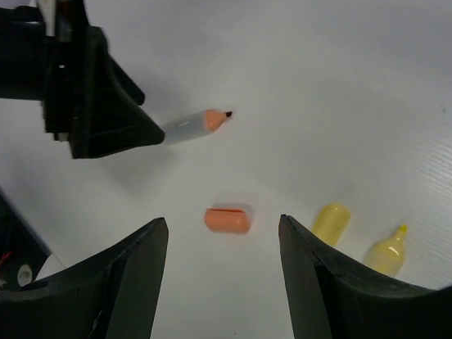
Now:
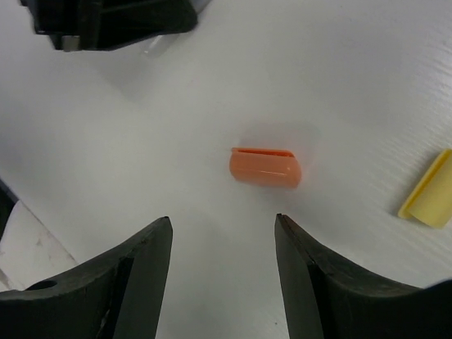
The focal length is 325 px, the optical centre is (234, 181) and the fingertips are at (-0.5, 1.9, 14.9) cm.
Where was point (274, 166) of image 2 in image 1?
[232, 219]
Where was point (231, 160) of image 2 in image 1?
[205, 215]
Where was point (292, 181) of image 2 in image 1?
[244, 229]
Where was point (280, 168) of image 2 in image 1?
[236, 220]
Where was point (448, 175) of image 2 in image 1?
[324, 219]
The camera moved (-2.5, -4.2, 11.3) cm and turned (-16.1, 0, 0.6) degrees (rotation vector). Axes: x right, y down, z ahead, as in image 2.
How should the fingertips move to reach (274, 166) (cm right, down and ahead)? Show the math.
Same point in image 1: (232, 219)
Lens distortion: small
Without the rotation = (232, 219) rotated by (16.1, 0, -0.6) degrees = (232, 127)
Disparity in x = 232 - 274 = -42 px
Pixels from centre = 232 - 234 = -2 px
Depth = (focal length · move right - pixels from centre · move ahead) / disparity = (325 · (-2.5) - (-2) · 11.3) / (-42) = (-812.5 - (-22.6)) / (-42) = -789.9 / (-42) = 18.8 cm
Right of the camera = (x - centre x) · depth / focal length = (274 - 234) · 18.8 / 325 = 2.3 cm
Down from the camera = (y - centre y) · depth / focal length = (166 - 181) · 18.8 / 325 = -0.9 cm
Offset = (right, down, depth) - fingertips = (2.3, -0.9, 18.8) - (-0.5, 1.9, 14.9) = (2.8, -2.8, 3.9) cm
Between the fingers? no
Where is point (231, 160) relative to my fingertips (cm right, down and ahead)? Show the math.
Same point in image 1: (205, 215)
Lens distortion: small
Without the rotation = (205, 215) rotated by (16.1, 0, -0.6) degrees = (205, 123)
Disparity in y = 123 - 160 = -37 px
Pixels from centre = 123 - 181 = -58 px
Depth = (focal length · move down - pixels from centre · move ahead) / disparity = (325 · (-4.2) - (-58) · 11.3) / (-37) = (-1365 - (-655.4)) / (-37) = -709.6 / (-37) = 19.2 cm
Right of the camera = (x - centre x) · depth / focal length = (231 - 234) · 19.2 / 325 = -0.2 cm
Down from the camera = (y - centre y) · depth / focal length = (160 - 181) · 19.2 / 325 = -1.2 cm
Offset = (right, down, depth) - fingertips = (-0.2, -1.2, 19.2) - (-0.5, 1.9, 14.9) = (0.3, -3.1, 4.3) cm
Between the fingers? no
